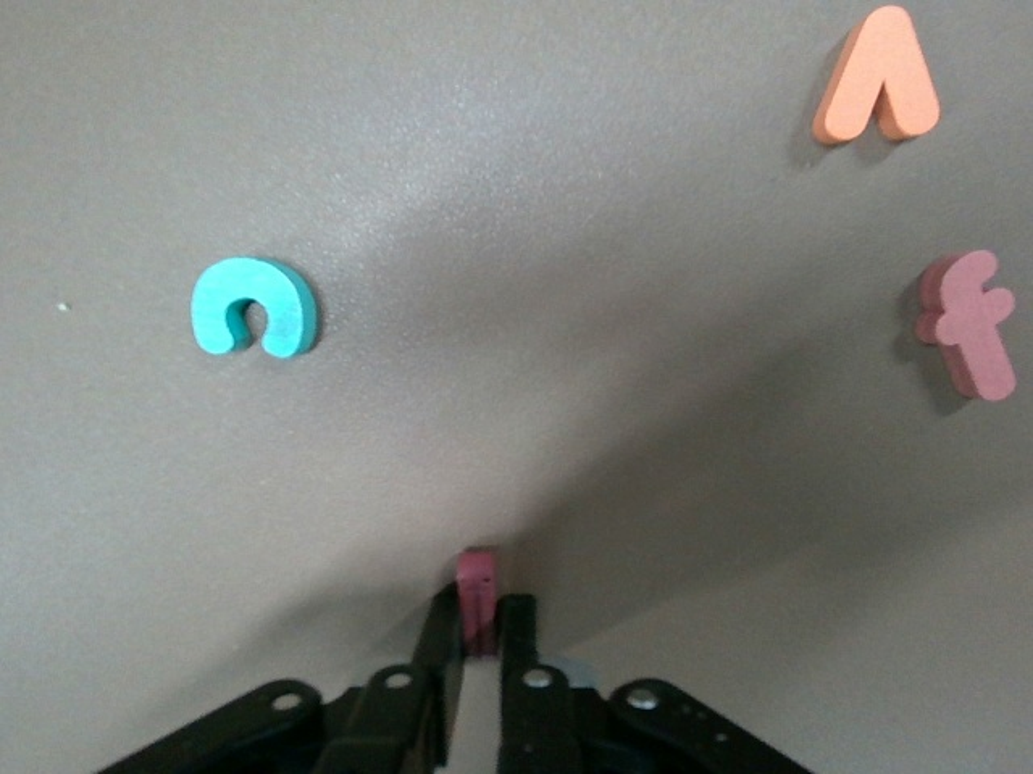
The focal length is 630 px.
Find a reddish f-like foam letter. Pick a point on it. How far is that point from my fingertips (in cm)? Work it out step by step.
Where the fingertips would meet: pixel (482, 630), depth ~ 16.4 cm
Reddish f-like foam letter: pixel (959, 318), depth ~ 13.2 cm
Ahead = object depth - fingertip depth = 13.2 - 16.4 = -3.2 cm
Right of the fingertips ~ 10.4 cm
Down from the fingertips ~ -7.8 cm
Straight-line distance = sqrt(ahead**2 + right**2 + down**2) = sqrt((-3.2)**2 + 10.4**2 + (-7.8)**2) = 13.4 cm
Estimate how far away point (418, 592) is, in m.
0.155
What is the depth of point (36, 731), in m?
0.164
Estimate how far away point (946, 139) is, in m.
0.132
